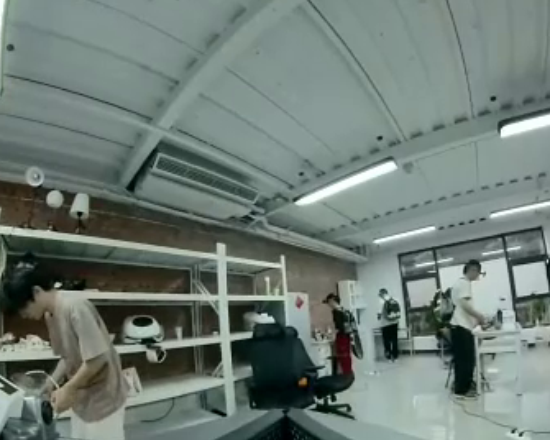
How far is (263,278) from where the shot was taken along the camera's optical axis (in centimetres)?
337.5

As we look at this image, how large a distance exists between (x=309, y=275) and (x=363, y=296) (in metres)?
1.88

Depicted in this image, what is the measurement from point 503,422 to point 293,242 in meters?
3.68

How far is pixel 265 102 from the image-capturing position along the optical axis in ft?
6.71

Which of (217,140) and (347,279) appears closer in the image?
(217,140)

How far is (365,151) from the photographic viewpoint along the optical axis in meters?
2.66

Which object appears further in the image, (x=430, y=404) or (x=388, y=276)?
(x=388, y=276)

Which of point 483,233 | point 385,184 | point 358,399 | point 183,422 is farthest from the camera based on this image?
point 483,233

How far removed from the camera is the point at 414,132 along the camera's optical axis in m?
2.32

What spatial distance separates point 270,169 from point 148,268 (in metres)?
1.73

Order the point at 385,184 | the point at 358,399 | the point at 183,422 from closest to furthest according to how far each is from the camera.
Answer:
the point at 183,422, the point at 358,399, the point at 385,184

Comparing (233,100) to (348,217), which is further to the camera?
(348,217)

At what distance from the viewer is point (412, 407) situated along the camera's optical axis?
6.271 ft

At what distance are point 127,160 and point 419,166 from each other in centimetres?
328.6

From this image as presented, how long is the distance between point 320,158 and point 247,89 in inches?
46.19

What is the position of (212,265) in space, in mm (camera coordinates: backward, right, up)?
(-2746, -711, -491)

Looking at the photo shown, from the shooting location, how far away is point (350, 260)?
230.50 inches

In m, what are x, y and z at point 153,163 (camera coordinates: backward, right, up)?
(-2.183, -1.079, 0.540)

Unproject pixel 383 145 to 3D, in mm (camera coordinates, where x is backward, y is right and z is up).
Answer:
(-2546, 1120, 826)

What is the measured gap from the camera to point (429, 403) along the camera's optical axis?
195.2 centimetres

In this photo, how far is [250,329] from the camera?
8.711 feet

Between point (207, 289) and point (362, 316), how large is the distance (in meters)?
4.05

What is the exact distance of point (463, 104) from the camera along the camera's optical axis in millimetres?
1889
